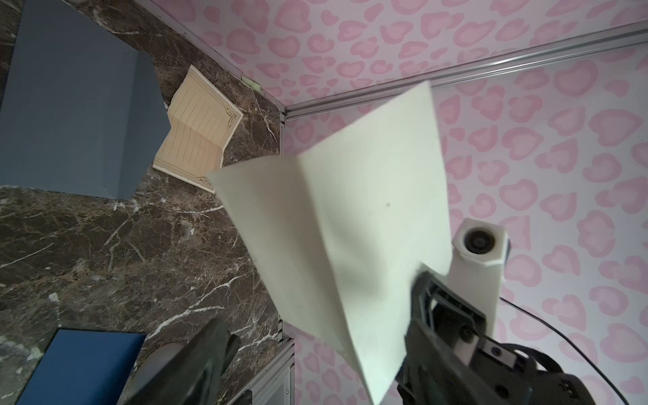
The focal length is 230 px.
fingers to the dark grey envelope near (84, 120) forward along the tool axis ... 24.6 centimeters.
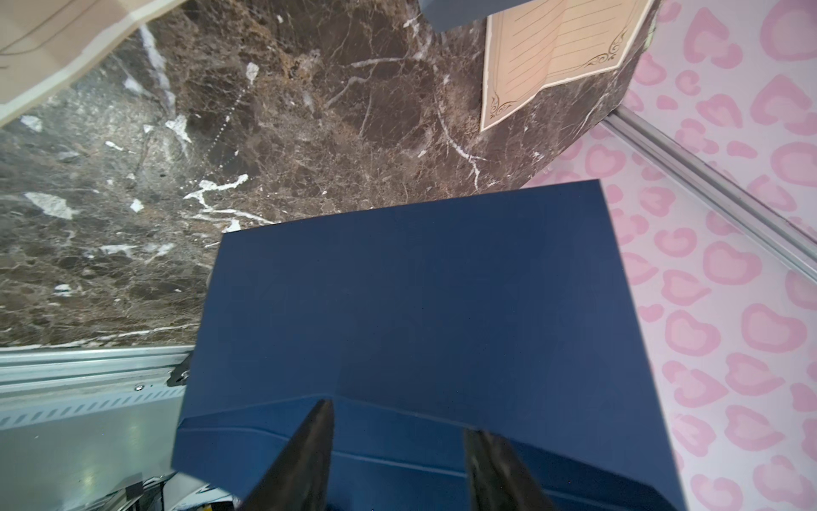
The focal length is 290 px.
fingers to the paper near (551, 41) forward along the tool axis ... 30.3 centimeters.
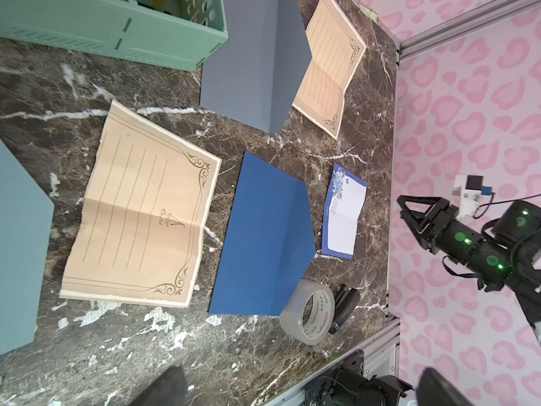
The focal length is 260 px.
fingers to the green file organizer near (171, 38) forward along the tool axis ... 23.2 centimeters.
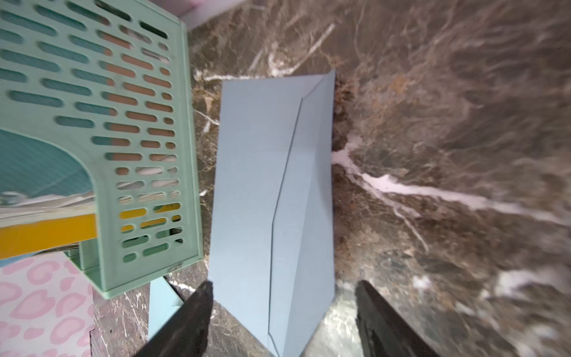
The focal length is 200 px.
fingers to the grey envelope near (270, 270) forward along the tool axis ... 6.0 centimeters.
